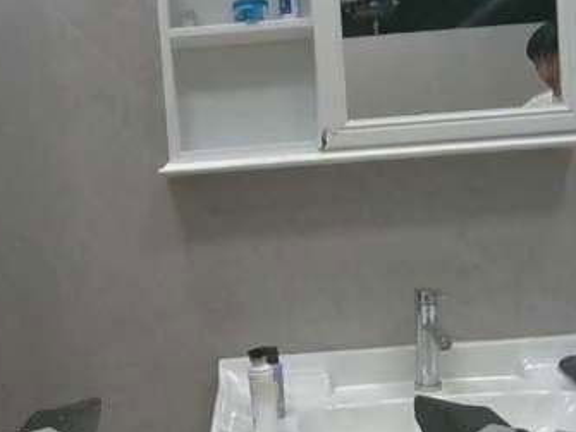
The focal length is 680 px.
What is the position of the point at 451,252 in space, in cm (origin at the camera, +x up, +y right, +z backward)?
(-3.8, 16.7, -72.3)

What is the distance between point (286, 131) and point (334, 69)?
78 mm

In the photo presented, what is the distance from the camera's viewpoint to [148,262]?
2.271ft

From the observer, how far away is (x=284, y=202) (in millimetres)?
710

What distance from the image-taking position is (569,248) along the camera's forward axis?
2.387 ft

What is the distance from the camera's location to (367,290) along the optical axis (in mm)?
719

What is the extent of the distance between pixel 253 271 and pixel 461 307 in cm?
22.0

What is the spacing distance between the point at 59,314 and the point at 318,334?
27.0 cm

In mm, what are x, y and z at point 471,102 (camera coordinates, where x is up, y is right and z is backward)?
(114, 184, -715)

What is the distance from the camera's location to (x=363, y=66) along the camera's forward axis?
2.316 ft

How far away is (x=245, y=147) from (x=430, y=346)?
0.275 metres

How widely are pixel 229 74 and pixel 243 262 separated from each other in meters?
0.192

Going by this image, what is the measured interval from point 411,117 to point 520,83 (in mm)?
112

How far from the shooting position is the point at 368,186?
28.26 inches

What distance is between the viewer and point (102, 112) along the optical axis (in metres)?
0.687

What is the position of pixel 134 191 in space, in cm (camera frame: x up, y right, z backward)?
(2.5, -15.8, -69.1)

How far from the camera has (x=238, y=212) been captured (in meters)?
0.704

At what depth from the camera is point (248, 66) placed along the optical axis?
27.75 inches
